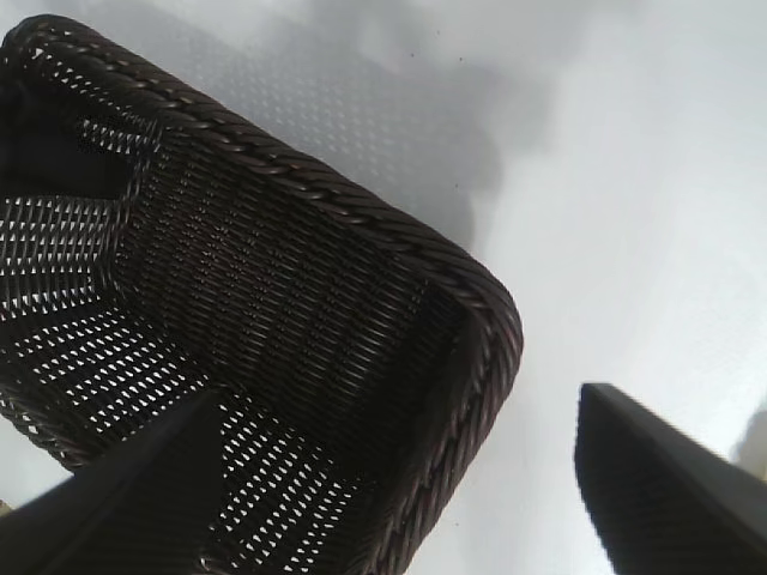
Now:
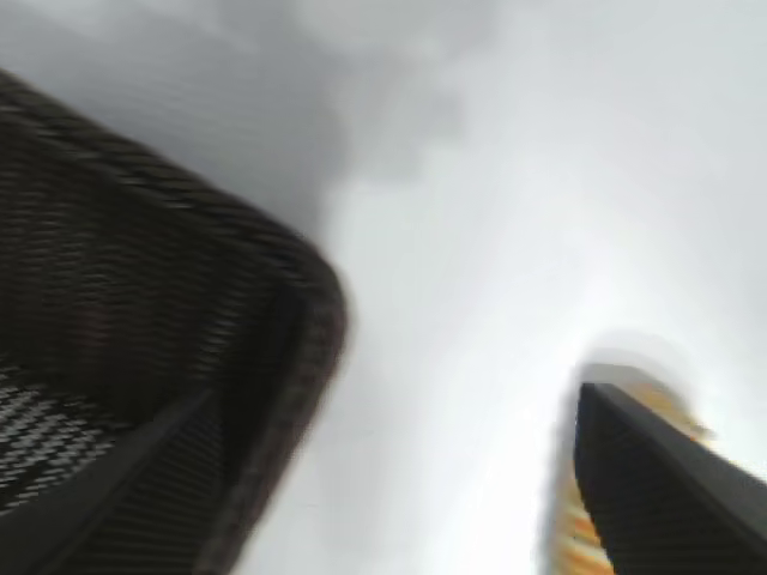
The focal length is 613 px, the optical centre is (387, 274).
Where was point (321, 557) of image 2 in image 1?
out of view
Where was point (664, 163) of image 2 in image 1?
out of view
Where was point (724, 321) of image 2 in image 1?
out of view
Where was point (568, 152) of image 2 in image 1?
out of view
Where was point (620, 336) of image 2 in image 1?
out of view
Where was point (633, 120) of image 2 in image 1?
out of view
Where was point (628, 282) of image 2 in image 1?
out of view
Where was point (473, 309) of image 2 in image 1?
out of view
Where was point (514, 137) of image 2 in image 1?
out of view
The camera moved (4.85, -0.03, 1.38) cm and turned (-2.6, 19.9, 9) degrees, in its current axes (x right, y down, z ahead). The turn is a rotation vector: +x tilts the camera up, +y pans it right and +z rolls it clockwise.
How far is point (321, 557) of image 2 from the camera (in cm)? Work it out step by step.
Same point in image 1: out of view, so can't triangulate
Depth by eye ≈ 33.6 cm
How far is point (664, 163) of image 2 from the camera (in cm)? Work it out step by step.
Same point in image 1: out of view, so can't triangulate
Depth by eye ≈ 34.1 cm
